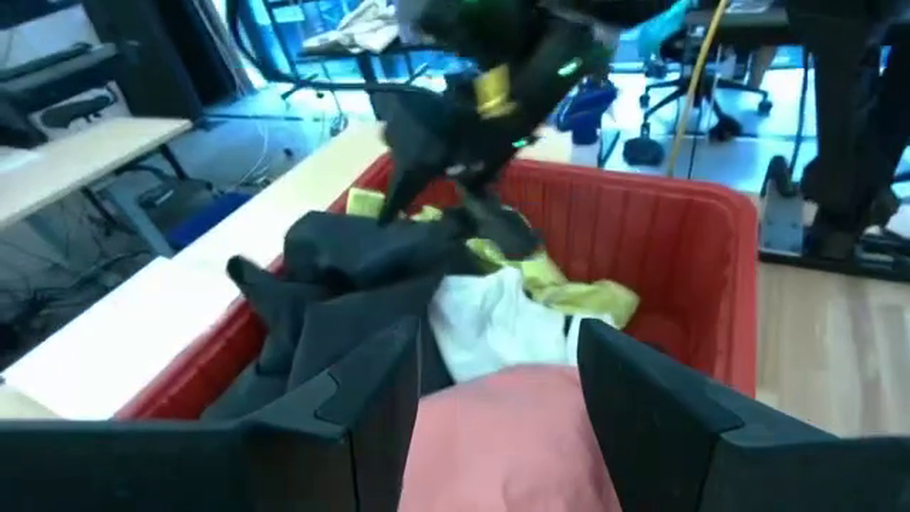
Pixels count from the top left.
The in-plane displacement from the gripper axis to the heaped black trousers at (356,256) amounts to 108 millimeters to the left and 89 millimeters down.
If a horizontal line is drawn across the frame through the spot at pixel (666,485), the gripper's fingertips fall above it.
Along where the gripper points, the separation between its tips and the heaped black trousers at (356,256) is 309 millimeters.
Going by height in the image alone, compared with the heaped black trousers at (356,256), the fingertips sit lower.
